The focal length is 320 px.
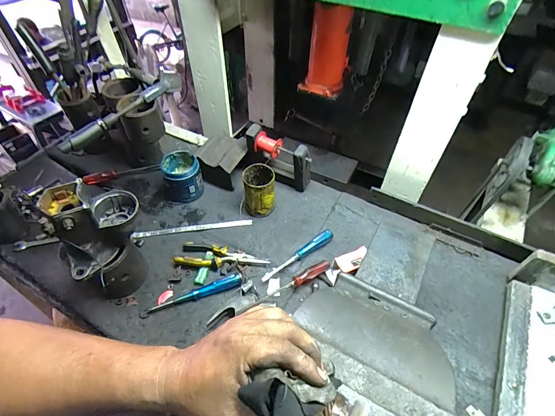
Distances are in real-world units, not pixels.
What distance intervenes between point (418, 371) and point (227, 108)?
0.937m

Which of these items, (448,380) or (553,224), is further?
(553,224)

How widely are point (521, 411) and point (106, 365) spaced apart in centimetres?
62.5

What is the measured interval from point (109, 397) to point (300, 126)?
1414 mm

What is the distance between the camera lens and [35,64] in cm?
208.6

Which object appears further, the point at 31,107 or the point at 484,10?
the point at 31,107

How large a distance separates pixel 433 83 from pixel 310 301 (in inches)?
21.47

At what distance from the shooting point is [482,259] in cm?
74.1

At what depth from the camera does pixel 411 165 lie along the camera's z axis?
2.757 feet

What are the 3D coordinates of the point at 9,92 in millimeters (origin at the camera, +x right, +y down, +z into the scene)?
(-1696, -729, 2028)

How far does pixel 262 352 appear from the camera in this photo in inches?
11.07

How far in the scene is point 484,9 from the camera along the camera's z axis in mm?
552

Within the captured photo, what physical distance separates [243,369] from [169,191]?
0.617m

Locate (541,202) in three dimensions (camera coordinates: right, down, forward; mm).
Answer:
(674, -14, 832)

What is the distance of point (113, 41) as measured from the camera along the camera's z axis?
824mm

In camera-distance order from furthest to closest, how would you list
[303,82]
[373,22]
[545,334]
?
[303,82]
[373,22]
[545,334]

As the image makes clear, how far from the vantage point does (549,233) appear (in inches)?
73.93

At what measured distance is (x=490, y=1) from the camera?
533mm

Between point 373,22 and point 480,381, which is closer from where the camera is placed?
point 480,381

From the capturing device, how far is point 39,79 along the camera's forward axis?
7.497 feet

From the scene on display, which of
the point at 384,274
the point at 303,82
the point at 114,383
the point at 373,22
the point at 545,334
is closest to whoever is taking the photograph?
the point at 114,383

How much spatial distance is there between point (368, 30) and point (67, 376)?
2.916 feet

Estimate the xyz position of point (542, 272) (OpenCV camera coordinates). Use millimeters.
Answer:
(518, 127, 636)
